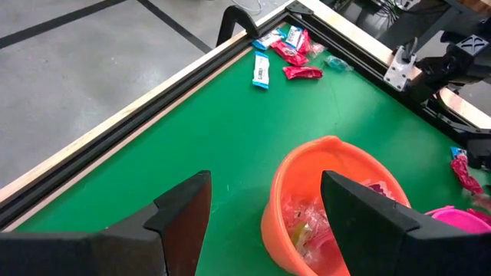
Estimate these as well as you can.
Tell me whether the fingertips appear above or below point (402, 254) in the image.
above
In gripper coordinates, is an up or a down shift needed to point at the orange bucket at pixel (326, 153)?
down
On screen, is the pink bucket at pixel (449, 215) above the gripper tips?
no
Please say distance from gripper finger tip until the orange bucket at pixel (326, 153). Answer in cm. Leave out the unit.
21.4
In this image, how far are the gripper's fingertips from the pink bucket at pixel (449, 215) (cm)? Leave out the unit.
33.6
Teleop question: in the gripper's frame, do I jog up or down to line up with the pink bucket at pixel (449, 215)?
down
